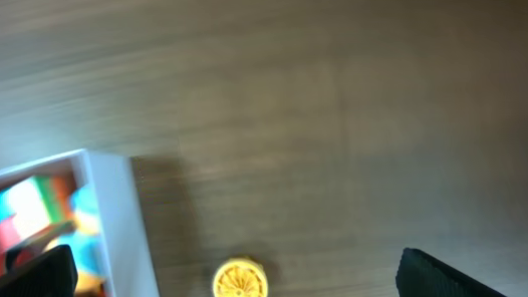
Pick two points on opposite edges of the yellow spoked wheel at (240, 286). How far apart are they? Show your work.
Actual span ≈ 5.0 cm
Endpoints: (213, 286), (267, 286)
Span in the image = 267 - 213 = 54 px
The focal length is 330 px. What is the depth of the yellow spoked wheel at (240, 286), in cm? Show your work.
Distance = focal length * actual span / span in the image = 330 * 5.0 / 54 = 30.6 cm
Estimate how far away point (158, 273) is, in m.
0.332
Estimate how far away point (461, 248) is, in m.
0.312
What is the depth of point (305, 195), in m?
0.329
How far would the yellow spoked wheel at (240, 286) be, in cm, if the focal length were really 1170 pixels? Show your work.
Distance = focal length * actual span / span in the image = 1170 * 5.0 / 54 = 108.3 cm
